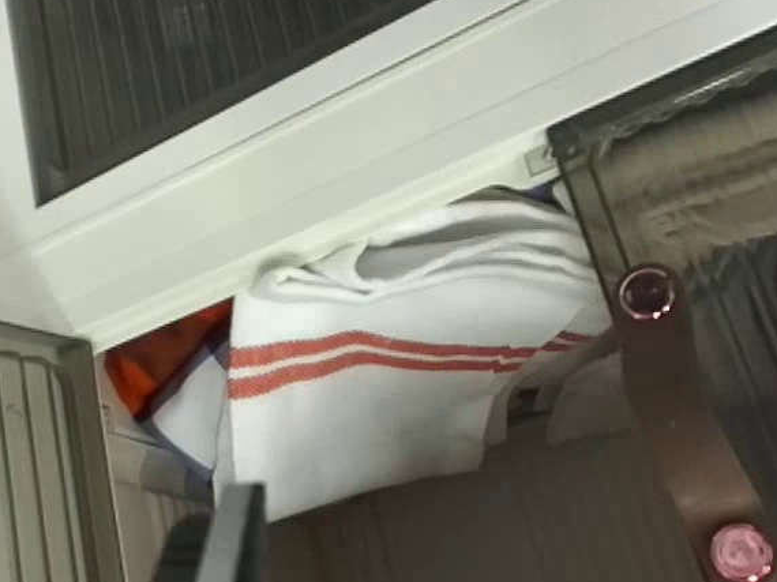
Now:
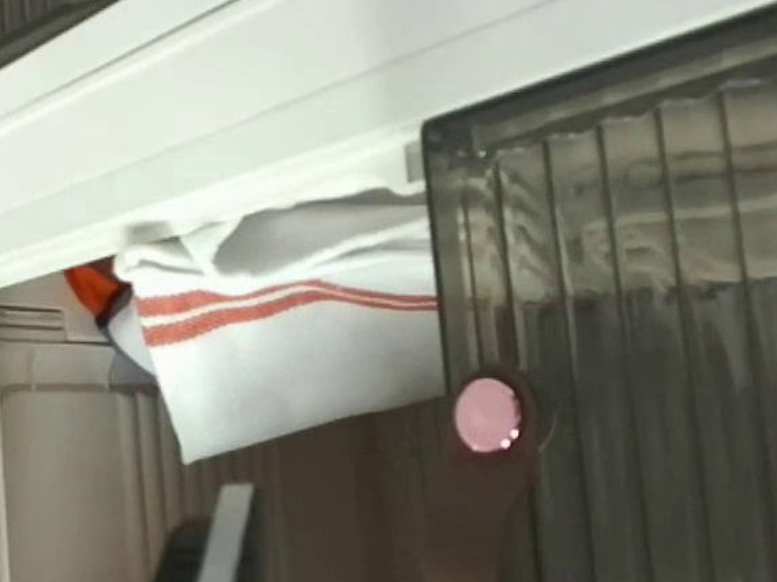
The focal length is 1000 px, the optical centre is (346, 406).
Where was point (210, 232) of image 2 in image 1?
[344, 253]
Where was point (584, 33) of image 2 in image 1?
[678, 44]
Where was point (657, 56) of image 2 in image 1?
[720, 60]
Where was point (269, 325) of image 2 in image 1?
[329, 387]
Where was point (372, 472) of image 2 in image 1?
out of view
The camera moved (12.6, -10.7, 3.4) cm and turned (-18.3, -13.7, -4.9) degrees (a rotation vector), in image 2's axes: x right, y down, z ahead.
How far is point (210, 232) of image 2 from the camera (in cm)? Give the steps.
Same point in image 1: (344, 253)
Lens distortion: small
Corrected for the turn = (344, 253) rotated by (18.3, 13.7, 4.9) degrees = (634, -104)
Disparity in x = 634 - 210 = 424 px
Pixels from centre = 634 - 346 = 288 px
Depth = (focal length * move right - pixels from centre * move ahead) / disparity = (1000 * 12.6 - 288 * 3.4) / 424 = (12600 - 979.2) / 424 = 11620.8 / 424 = 27.4 cm
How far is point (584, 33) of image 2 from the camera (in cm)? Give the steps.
Same point in image 1: (678, 44)
Lens distortion: small
Corrected for the turn = (678, 44) rotated by (18.3, 13.7, 4.9) degrees = (1143, -417)
Disparity in x = 1143 - 584 = 559 px
Pixels from centre = 1143 - 346 = 797 px
Depth = (focal length * move right - pixels from centre * move ahead) / disparity = (1000 * 12.6 - 797 * 3.4) / 559 = (12600 - 2709.8) / 559 = 9890.2 / 559 = 17.7 cm
